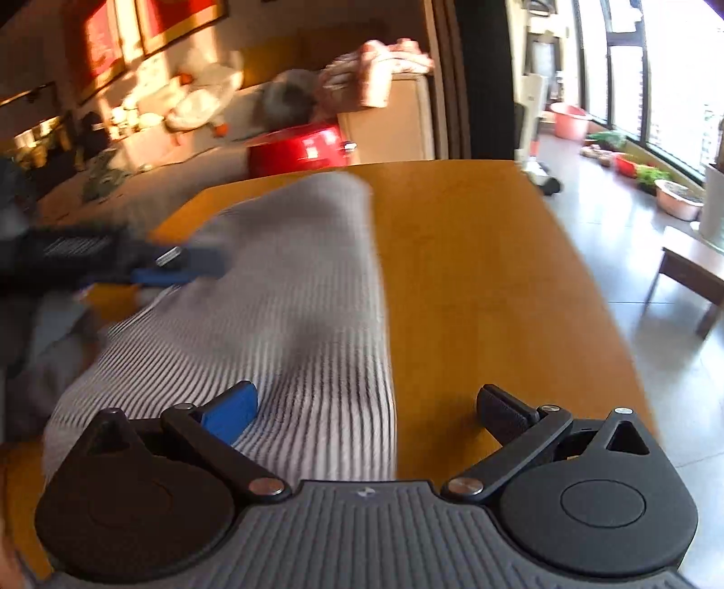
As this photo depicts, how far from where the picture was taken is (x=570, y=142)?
2.543 metres

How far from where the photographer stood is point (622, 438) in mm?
68

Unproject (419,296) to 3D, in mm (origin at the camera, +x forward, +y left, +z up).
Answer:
(226, -36, 8)

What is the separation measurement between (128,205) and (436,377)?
1.567 meters

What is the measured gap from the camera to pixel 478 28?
3.047 feet

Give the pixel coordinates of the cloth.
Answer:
(294, 294)

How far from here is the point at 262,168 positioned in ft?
2.366

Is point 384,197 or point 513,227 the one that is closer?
point 513,227

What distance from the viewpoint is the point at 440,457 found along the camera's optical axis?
0.136m

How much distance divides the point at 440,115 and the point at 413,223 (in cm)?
89.6

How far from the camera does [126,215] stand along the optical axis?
1.211 m

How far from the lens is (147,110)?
1.578 meters

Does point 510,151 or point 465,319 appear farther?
point 510,151

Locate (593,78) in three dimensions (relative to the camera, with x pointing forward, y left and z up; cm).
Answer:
(238.9, -247.5, 249.2)

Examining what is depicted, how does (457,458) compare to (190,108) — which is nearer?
(457,458)

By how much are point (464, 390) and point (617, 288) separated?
1201 mm

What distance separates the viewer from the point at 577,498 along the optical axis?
47mm

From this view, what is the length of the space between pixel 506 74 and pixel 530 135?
51.3 centimetres
